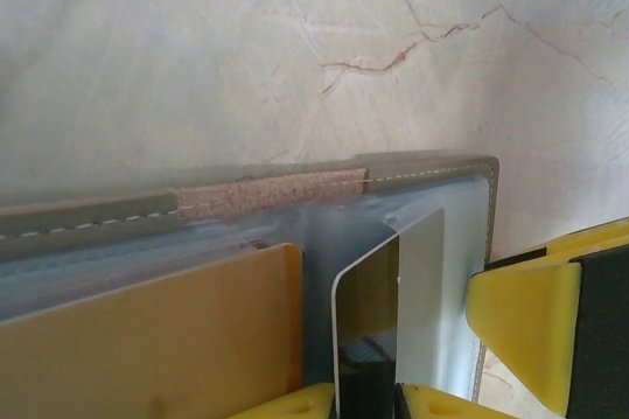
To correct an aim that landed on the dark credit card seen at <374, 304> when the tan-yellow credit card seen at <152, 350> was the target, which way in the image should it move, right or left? left
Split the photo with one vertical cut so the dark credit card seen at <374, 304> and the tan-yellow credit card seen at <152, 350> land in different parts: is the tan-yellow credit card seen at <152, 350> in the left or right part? left
